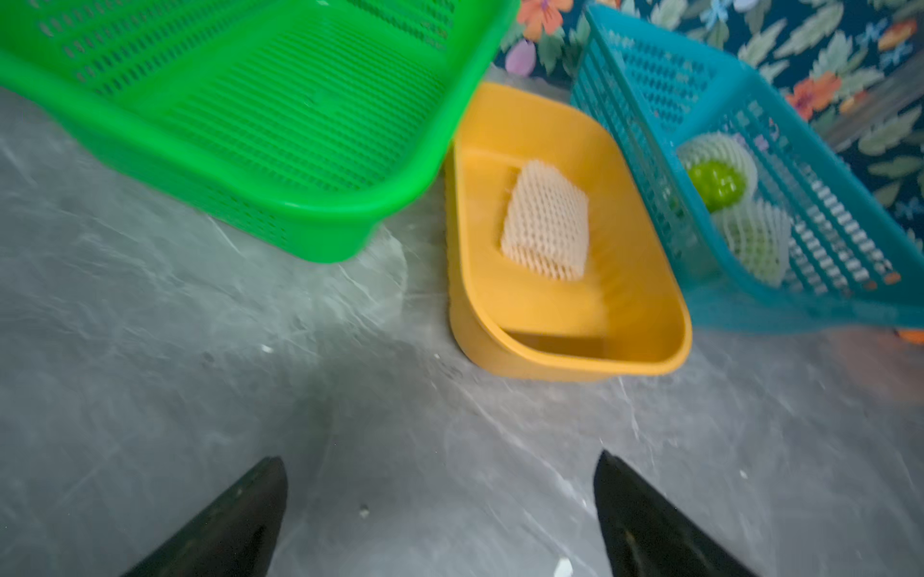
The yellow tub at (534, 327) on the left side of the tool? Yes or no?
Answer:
No
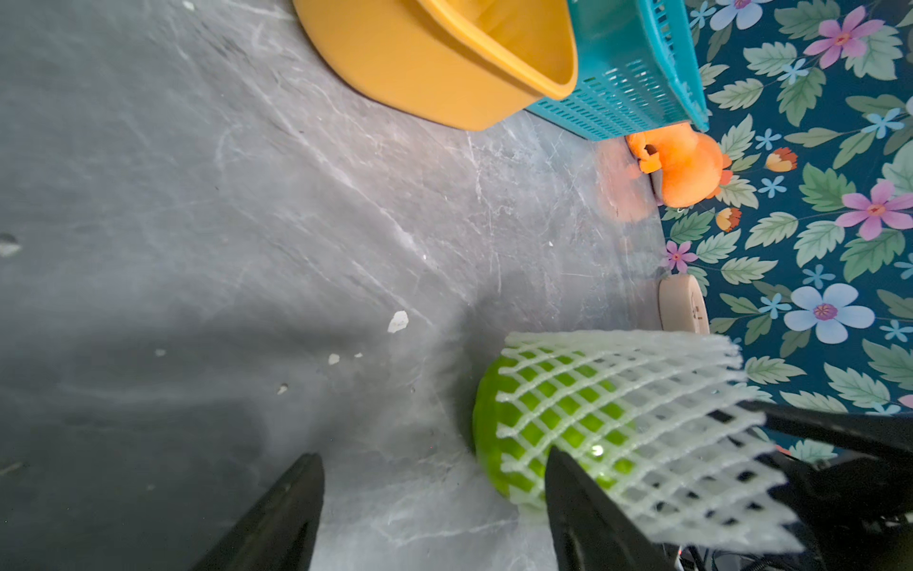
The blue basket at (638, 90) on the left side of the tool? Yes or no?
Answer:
No
